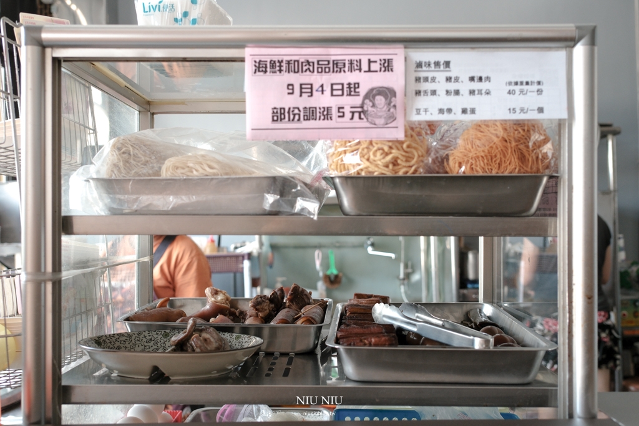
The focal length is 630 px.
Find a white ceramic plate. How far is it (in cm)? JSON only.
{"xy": [155, 353], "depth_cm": 96.9}
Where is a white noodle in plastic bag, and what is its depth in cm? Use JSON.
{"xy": [199, 176], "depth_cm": 98.8}
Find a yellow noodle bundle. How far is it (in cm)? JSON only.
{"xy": [501, 149], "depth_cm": 96.3}
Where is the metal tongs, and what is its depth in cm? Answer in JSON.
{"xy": [430, 325], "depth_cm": 100.0}
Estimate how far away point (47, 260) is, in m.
0.958
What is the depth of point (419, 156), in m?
0.980
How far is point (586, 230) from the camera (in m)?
0.934
